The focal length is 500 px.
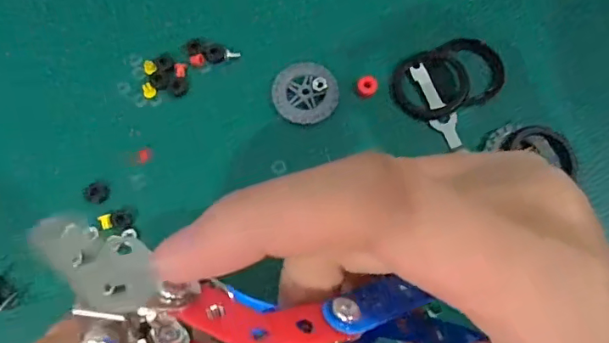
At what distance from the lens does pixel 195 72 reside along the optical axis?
264mm

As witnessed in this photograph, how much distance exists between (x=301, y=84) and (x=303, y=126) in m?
0.02

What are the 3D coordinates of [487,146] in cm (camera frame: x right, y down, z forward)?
(9.0, -1.2, 24.7)

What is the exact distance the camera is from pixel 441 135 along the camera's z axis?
0.25 m

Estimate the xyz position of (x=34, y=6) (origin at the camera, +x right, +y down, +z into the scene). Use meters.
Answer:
(-0.185, -0.113, 0.344)

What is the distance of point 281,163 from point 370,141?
0.05 metres

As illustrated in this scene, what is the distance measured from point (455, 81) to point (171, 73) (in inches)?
5.81

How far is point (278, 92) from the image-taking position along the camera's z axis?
0.26 metres

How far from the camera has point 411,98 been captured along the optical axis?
0.26m

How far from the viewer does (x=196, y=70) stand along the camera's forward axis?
0.867 ft

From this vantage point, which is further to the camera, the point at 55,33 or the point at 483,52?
the point at 55,33

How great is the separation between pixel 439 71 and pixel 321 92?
0.06 metres

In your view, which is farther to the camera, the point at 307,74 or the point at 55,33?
the point at 55,33

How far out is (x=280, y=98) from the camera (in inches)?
10.09

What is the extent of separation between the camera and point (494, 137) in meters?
0.25

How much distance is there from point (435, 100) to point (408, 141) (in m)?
0.03

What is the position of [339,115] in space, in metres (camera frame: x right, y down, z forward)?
(0.018, -0.029, 0.256)

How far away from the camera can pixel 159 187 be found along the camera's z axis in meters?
0.25

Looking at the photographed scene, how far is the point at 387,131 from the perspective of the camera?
0.834 feet

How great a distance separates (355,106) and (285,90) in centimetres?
3.7
